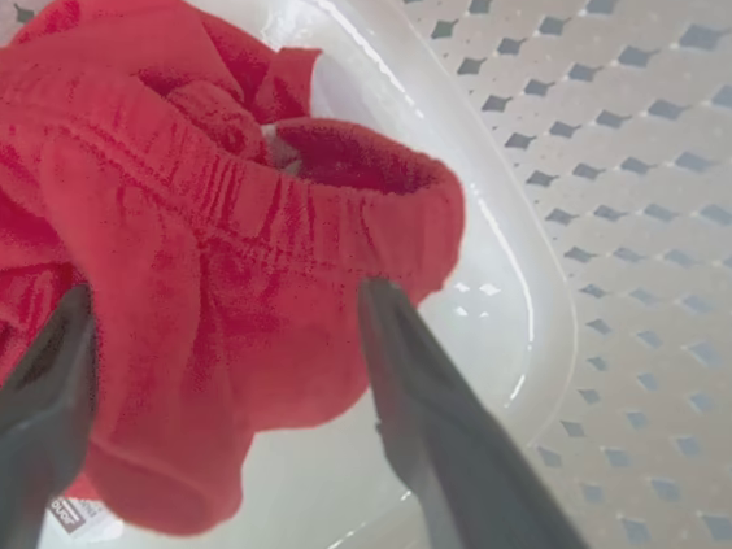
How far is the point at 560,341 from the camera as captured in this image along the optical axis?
22.8 cm

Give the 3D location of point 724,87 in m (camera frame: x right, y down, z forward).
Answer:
(0.067, -0.036, 0.134)

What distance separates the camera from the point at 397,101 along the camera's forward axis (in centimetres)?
20.8

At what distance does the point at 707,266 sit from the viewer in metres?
0.166

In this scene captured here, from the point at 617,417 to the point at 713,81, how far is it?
0.106 metres

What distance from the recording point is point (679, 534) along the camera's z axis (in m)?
0.176

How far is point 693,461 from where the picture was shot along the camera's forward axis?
18.1 cm

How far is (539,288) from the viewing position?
0.225 meters

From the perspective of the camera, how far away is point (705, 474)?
0.177 m

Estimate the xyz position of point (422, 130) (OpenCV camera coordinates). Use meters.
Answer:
(0.017, -0.046, 0.210)

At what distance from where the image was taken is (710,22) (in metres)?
0.128

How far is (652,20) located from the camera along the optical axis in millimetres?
138

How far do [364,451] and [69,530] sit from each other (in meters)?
0.108

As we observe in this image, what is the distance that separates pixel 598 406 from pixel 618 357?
0.017 meters

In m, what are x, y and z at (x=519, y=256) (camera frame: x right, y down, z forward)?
(0.049, -0.006, 0.224)
